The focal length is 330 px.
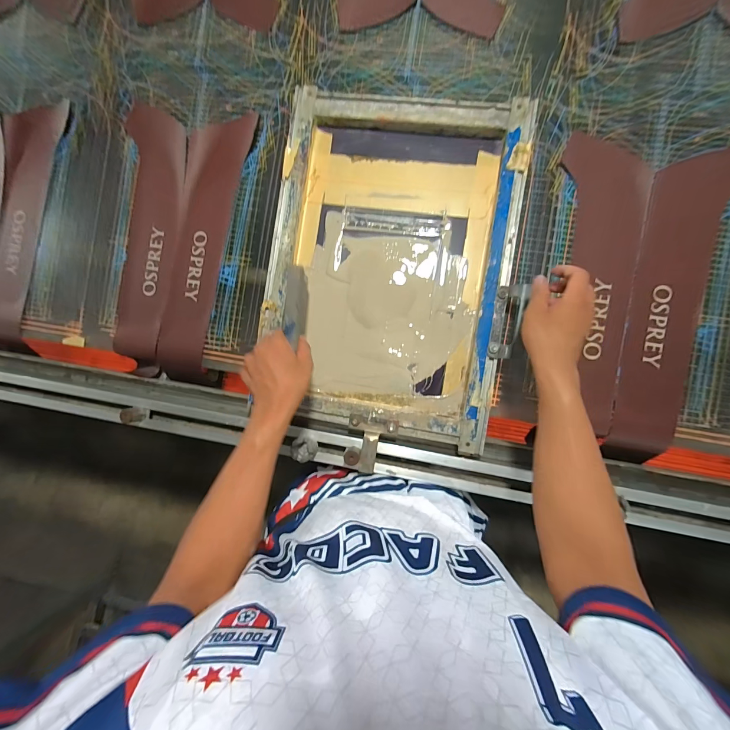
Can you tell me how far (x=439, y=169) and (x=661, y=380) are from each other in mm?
489

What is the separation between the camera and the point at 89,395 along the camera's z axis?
63.1 centimetres

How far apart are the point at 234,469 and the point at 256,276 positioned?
0.359 m

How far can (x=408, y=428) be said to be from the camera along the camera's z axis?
532mm

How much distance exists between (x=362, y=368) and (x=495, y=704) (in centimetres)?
43.3

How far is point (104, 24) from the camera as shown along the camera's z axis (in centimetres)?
65.5

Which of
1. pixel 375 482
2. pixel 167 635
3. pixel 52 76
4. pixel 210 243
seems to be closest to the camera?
pixel 167 635

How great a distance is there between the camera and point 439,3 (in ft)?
1.848

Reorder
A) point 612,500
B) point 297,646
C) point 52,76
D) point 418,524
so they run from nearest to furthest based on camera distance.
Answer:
point 297,646
point 612,500
point 418,524
point 52,76

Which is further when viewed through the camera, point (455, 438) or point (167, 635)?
point (455, 438)

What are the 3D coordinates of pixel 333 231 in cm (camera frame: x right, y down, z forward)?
(-5.5, -23.4, 57.6)

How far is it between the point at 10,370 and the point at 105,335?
0.215 m

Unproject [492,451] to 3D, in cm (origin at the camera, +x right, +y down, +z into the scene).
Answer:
(20.9, 14.3, 53.9)

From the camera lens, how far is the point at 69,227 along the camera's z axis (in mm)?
641

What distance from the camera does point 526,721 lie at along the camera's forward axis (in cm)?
17.5

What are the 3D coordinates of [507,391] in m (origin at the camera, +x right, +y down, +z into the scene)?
(0.234, 0.043, 0.538)

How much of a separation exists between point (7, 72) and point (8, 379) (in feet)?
2.120

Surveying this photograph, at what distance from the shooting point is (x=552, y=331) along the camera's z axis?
38.9 cm

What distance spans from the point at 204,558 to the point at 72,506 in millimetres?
1799

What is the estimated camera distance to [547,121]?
21.22 inches

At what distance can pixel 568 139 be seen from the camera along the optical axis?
53.4 centimetres

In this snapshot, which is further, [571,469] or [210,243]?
[210,243]

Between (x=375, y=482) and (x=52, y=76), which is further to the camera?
(x=52, y=76)
